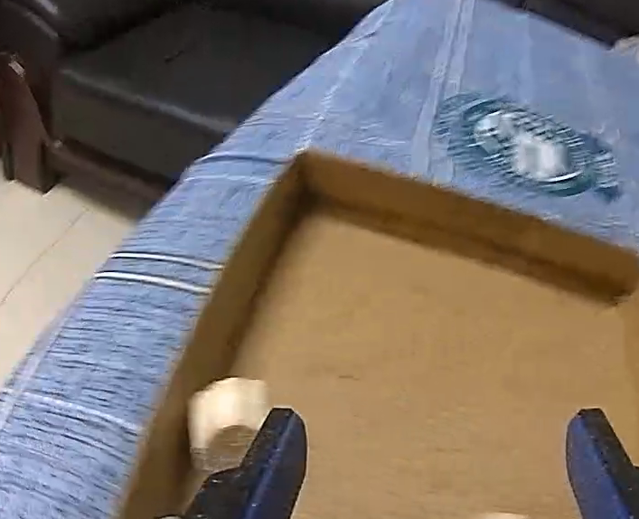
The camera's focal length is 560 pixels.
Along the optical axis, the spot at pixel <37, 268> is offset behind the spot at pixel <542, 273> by 913 mm.
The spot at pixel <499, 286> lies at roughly 282 mm from the camera.
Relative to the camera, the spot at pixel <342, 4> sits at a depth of 1237 mm.
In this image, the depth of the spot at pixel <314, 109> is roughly 366 mm.
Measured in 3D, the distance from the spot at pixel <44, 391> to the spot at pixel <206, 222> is 118 mm.
